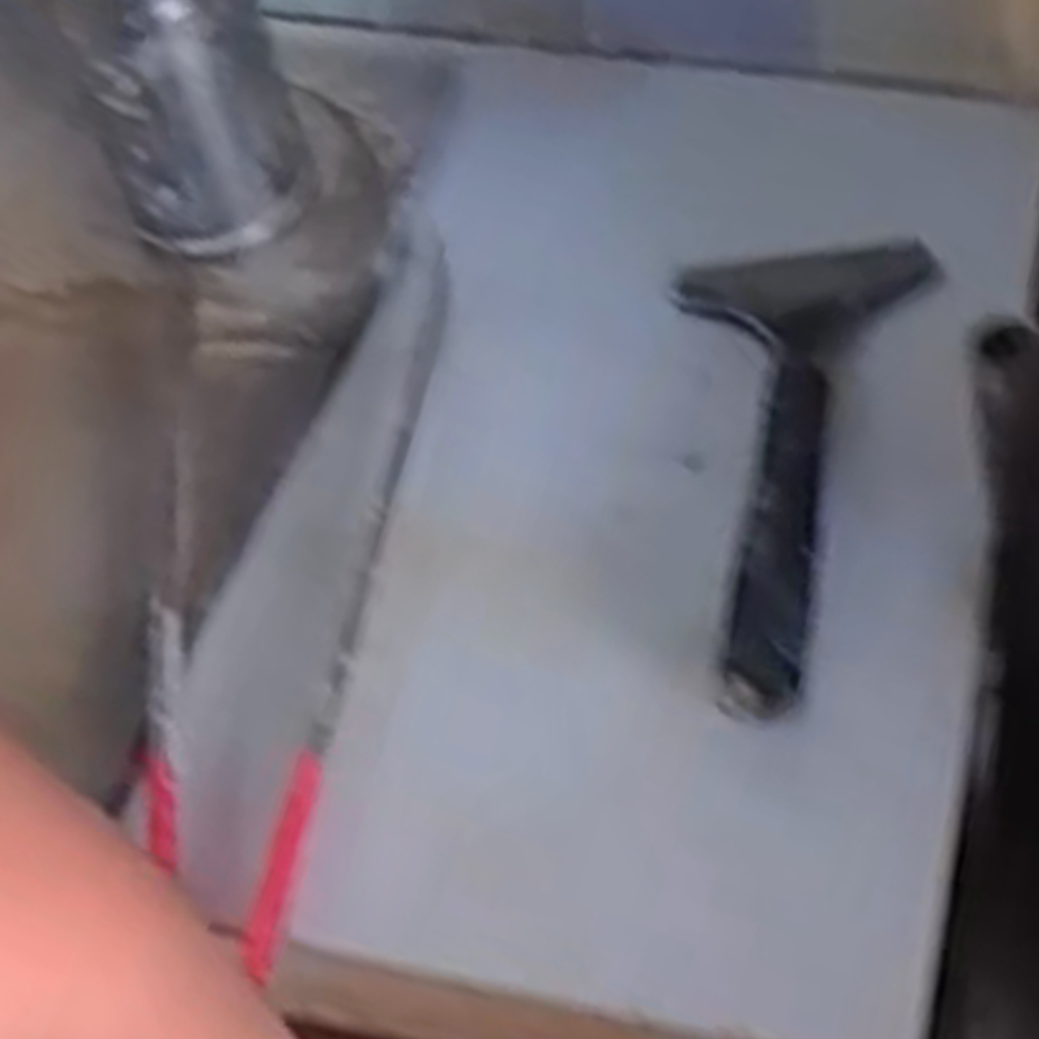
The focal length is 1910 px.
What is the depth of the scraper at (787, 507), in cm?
66.8
